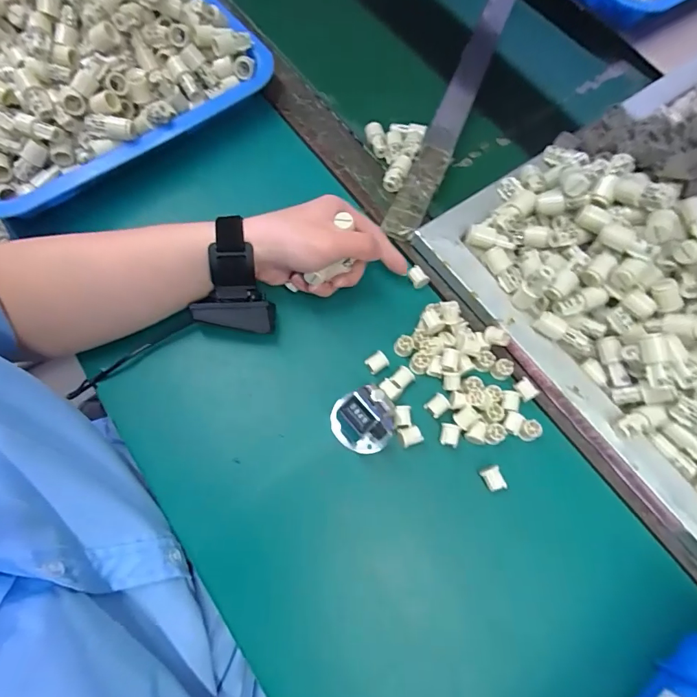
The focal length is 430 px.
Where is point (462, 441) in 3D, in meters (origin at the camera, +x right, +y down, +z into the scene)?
(0.097, 0.079, 0.364)

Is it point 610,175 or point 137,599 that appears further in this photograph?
point 610,175

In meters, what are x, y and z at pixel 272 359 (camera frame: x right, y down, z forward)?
(-0.070, 0.010, 0.397)

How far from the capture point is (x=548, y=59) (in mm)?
575

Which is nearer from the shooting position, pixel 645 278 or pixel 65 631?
pixel 65 631

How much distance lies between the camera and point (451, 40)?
708 mm

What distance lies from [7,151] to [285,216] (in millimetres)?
289

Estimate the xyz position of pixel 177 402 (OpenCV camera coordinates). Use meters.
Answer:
(-0.151, 0.048, 0.379)

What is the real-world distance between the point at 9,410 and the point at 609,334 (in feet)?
1.464

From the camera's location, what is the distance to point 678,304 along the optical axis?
35.0 cm

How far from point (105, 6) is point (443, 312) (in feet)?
1.429

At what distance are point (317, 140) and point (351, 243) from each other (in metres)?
0.201

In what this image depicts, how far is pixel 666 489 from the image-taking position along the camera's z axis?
339mm

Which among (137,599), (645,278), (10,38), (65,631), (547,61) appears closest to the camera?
(65,631)

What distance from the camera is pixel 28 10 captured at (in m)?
0.406

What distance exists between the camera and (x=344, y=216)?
35.1cm

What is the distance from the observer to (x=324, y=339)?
39.7cm

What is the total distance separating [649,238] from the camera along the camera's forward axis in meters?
0.342

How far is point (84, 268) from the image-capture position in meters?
0.354

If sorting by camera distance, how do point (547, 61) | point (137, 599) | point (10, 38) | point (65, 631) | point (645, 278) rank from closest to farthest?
point (65, 631) < point (137, 599) < point (645, 278) < point (10, 38) < point (547, 61)

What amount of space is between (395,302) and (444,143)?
0.646 feet

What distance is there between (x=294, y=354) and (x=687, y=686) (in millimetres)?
365
